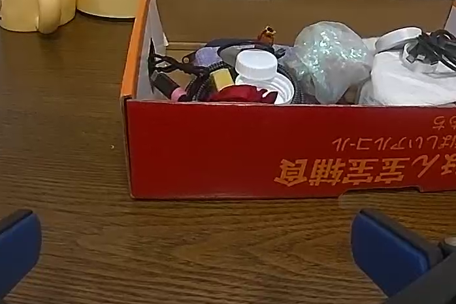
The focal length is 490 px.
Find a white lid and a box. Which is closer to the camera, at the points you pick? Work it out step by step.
White lid: at (257, 67), depth ~ 33.4 cm
Box: at (187, 150), depth ~ 27.0 cm
Comparison: 27.0 < 33.4
Closer to the camera: box
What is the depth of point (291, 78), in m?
0.345
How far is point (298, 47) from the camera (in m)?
0.353
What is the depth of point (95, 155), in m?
0.330
